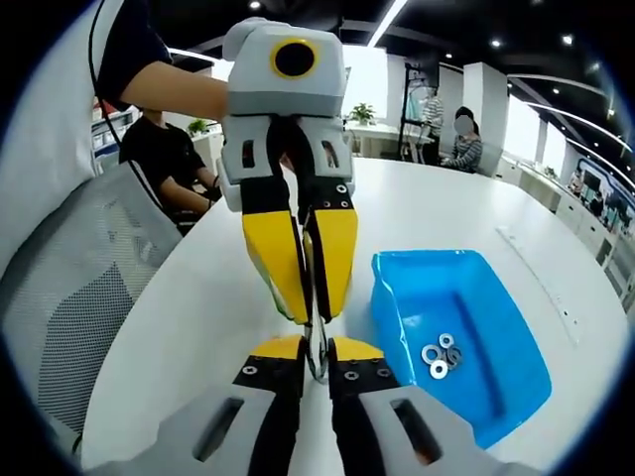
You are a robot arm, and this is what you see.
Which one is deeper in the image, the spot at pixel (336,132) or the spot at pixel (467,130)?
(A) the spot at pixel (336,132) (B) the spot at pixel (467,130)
(B) the spot at pixel (467,130)
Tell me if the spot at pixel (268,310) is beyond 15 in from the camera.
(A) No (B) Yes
(A) No
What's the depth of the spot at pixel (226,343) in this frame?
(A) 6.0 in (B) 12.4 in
(A) 6.0 in
